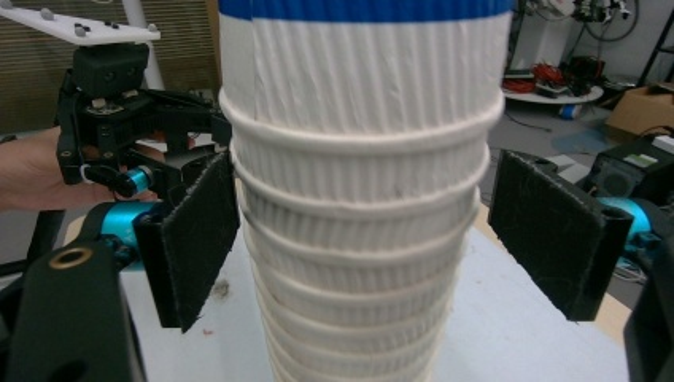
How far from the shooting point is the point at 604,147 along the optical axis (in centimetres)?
216.0

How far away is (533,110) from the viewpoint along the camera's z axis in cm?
269.9

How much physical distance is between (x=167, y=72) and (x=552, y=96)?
109.90 inches

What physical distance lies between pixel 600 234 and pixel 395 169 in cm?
4.5

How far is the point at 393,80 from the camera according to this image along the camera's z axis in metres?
0.061

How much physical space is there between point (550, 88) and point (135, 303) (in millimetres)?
2988

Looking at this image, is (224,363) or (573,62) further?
(573,62)

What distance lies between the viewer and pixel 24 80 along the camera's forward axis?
2194 mm

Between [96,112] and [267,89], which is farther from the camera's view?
[96,112]

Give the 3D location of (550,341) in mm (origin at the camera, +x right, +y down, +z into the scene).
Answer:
(211, 148, 337)

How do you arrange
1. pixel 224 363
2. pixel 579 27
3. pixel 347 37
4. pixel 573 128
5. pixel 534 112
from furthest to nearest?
pixel 579 27, pixel 534 112, pixel 573 128, pixel 224 363, pixel 347 37

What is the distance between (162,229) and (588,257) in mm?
89

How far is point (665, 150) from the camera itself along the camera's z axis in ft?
4.282

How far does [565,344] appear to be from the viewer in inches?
13.14

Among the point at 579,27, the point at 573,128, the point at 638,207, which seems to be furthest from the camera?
the point at 579,27

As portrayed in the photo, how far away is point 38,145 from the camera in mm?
265

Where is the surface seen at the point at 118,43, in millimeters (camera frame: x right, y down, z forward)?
(-160, -107, 251)

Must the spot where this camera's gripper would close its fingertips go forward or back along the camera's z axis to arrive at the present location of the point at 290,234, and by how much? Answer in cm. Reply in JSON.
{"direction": "back", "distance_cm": 3.1}

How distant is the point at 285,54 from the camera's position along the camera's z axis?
0.062 metres

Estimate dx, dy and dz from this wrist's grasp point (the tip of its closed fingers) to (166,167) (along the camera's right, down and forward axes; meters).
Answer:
(-0.120, -0.021, 0.113)

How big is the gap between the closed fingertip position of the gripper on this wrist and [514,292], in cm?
35.2

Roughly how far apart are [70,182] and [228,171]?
0.195 metres

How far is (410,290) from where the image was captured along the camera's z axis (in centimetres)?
8.6

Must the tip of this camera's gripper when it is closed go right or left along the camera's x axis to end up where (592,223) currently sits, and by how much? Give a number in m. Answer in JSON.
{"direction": "right", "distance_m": 0.045}

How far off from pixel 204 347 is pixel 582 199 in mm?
350

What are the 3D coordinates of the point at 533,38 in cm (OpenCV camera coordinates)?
(156.6, -120.5, 273.0)
